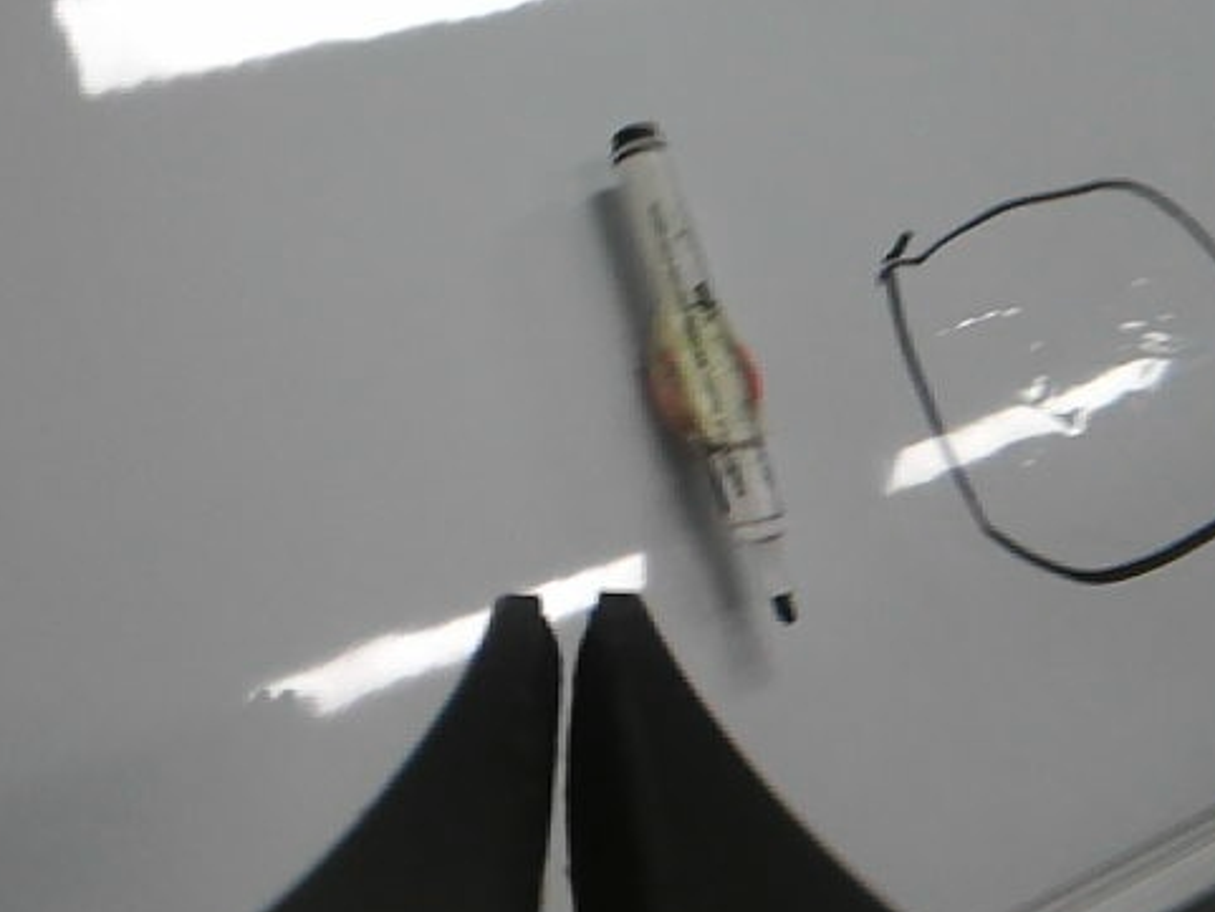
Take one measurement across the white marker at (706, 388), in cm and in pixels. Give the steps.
True size ~ 13.0 cm
Endpoints: (611, 154), (795, 606)
Apparent size = sqrt((795 - 611)**2 + (606 - 154)**2) = 488 px
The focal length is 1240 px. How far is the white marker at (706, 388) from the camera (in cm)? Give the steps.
Distance from the camera = focal length * true size / apparent size = 1240 * 13.0 / 488 = 33.0 cm
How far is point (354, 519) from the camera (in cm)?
30.3
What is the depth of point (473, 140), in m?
0.34
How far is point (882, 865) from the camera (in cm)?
31.9
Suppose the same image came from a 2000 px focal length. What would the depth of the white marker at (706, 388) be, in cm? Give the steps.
Distance from the camera = focal length * true size / apparent size = 2000 * 13.0 / 488 = 53.3 cm
